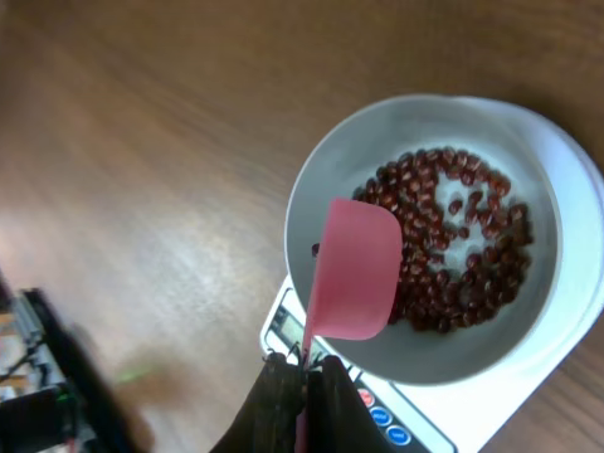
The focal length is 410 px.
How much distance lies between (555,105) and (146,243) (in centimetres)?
37.5

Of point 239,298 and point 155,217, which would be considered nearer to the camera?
point 239,298

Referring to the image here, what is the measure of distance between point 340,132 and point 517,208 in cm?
8.6

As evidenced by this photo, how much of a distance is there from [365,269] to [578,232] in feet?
0.379

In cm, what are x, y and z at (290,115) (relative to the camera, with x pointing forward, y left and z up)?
(31.6, 0.9, 8.6)

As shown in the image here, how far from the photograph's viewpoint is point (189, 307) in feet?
1.264

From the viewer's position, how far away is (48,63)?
579 millimetres

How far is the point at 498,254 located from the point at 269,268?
0.606 ft

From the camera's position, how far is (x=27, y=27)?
626mm

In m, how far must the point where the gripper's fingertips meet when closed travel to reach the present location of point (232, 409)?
0.289

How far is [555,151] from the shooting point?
174 millimetres

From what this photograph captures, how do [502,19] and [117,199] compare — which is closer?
[502,19]

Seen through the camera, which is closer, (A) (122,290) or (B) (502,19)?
(B) (502,19)

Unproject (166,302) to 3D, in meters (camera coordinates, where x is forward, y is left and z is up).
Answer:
(0.406, 0.133, -0.075)

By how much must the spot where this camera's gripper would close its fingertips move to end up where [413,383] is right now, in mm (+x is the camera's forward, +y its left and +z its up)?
(69, -43, -29)

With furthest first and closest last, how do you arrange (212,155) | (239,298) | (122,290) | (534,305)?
(122,290)
(212,155)
(239,298)
(534,305)

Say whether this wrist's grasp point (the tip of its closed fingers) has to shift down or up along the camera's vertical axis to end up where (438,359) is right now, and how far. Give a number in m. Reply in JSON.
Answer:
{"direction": "down", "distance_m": 0.023}

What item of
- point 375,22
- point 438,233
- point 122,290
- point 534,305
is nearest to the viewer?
point 534,305

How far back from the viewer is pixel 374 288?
112mm

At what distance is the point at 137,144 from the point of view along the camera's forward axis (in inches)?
17.32

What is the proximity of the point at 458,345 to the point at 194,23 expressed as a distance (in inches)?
14.36

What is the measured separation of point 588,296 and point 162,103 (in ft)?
1.281

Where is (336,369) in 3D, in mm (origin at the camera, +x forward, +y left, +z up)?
(82, -7, -29)

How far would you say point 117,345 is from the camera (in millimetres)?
459

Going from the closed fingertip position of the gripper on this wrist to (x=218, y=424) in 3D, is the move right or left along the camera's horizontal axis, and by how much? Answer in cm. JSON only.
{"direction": "left", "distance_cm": 7.5}

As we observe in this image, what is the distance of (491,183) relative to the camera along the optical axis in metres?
0.184

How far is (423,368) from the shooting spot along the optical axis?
0.173 m
